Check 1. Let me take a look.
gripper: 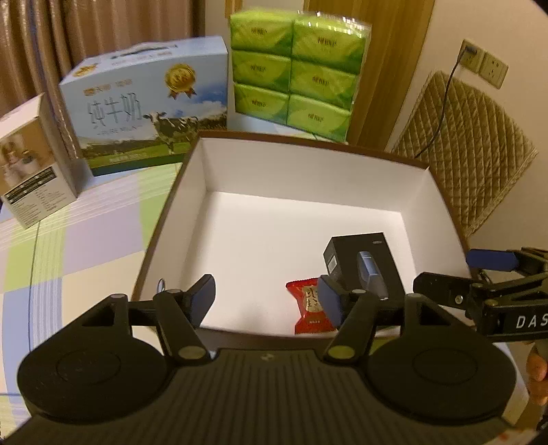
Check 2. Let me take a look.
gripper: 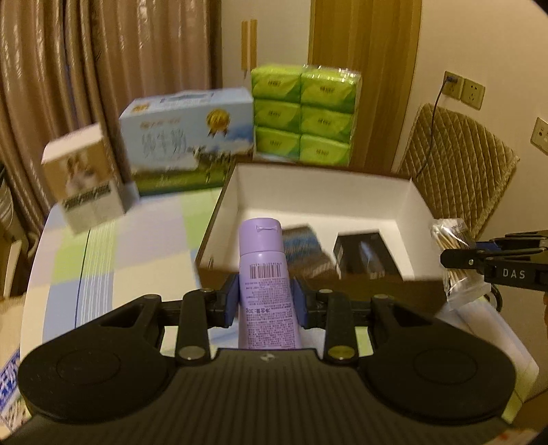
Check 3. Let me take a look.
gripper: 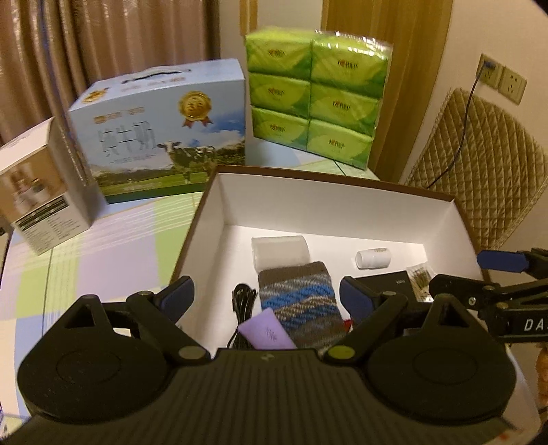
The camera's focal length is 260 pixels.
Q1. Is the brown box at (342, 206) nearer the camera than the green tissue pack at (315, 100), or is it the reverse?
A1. The brown box is closest.

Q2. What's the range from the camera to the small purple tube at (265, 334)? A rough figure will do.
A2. 257 mm or so.

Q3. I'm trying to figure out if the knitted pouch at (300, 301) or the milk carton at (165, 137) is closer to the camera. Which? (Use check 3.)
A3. That's the knitted pouch.

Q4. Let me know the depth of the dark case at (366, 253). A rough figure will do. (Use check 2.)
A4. About 370 mm.

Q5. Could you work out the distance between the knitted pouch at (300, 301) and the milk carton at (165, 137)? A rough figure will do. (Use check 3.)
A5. Straight line: 295 mm.

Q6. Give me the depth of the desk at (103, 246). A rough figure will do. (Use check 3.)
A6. Estimated at 352 mm.

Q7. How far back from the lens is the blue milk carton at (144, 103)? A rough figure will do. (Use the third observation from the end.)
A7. I'd say 331 mm.

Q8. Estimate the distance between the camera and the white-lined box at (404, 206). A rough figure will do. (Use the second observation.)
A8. Roughly 454 mm.

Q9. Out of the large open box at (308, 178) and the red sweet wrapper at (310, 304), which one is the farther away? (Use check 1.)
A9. It would be the large open box.

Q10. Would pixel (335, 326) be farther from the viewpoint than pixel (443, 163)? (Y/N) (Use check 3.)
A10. N

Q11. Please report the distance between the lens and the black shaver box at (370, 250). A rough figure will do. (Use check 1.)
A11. About 302 mm.

